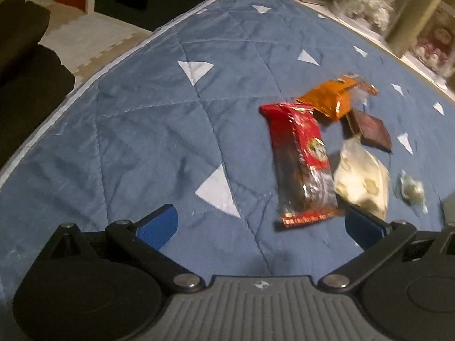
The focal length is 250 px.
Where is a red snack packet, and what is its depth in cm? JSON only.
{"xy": [308, 199], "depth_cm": 19.9}
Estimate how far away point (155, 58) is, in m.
0.255
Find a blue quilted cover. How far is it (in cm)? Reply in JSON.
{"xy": [168, 124], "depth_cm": 20.5}
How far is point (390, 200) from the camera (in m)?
0.274
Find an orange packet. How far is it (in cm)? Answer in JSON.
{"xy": [334, 98], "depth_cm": 28.4}
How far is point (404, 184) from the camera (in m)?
0.287
